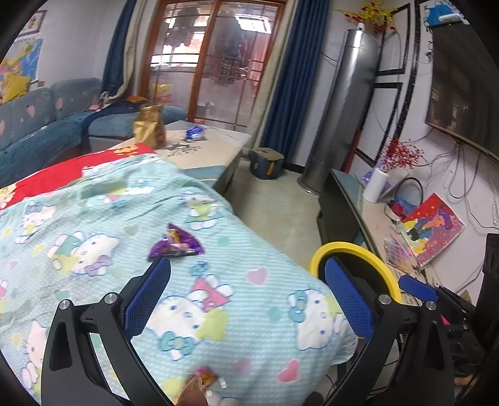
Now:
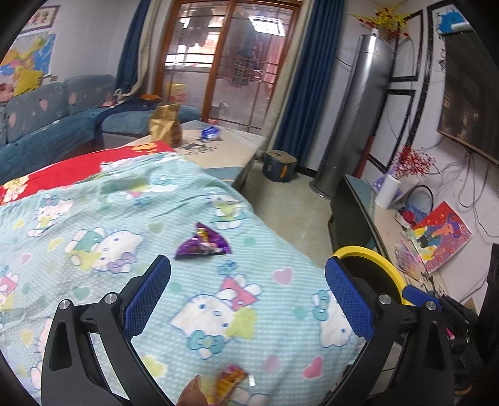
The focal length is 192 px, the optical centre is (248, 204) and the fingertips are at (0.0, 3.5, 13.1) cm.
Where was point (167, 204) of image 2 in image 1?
[142, 206]
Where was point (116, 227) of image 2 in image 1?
[93, 231]
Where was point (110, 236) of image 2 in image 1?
[88, 240]
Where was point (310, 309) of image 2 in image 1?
[286, 310]
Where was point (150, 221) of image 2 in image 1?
[126, 224]
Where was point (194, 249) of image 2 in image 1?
[165, 250]
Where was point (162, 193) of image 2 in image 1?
[137, 196]
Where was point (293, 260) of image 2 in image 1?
[268, 259]
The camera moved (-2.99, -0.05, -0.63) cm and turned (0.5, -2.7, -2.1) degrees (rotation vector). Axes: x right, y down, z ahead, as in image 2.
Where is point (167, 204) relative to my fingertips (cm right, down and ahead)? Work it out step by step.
Match in image 1: (142, 206)
Lens distortion: too large to triangulate
Estimated depth ≈ 31.9 cm
Right of the camera ≈ -14.4 cm
Down from the camera ≈ -0.2 cm
From the fingertips = (right, down, depth) − fingertips = (-14.4, -0.2, 31.9) − (0.0, 3.5, 13.1) = (-14.4, -3.7, 18.8) cm
Between the fingers? no
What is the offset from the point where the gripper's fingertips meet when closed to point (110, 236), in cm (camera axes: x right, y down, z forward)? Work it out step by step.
Match in image 1: (88, 240)
Lens distortion: too large to triangulate
Estimated depth ≈ 23.7 cm
Right of the camera ≈ -21.3 cm
Down from the camera ≈ 4.9 cm
From the fingertips = (right, down, depth) − fingertips = (-21.3, 4.9, 23.7) − (0.0, 3.5, 13.1) = (-21.3, 1.4, 10.6) cm
Between the fingers? no
